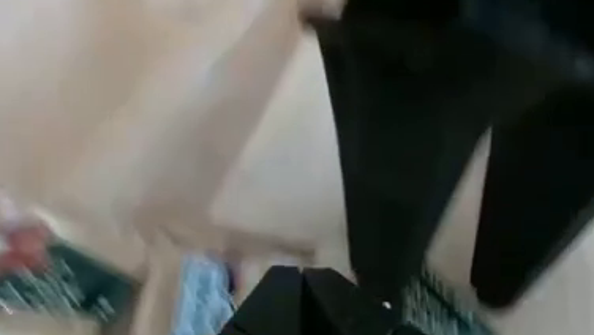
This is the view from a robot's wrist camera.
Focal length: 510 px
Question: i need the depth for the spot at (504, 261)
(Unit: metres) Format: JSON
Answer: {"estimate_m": 0.160}

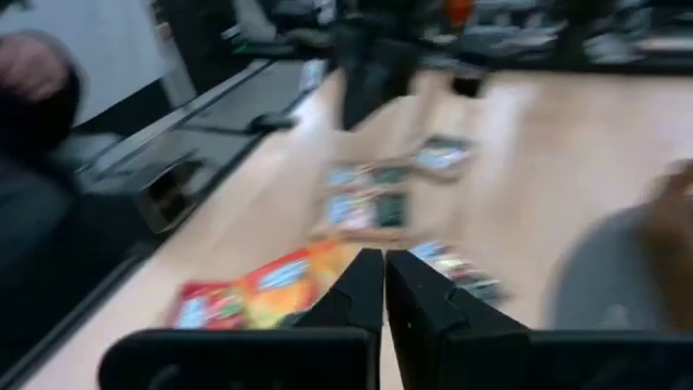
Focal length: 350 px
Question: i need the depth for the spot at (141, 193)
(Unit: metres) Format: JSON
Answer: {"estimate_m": 0.264}

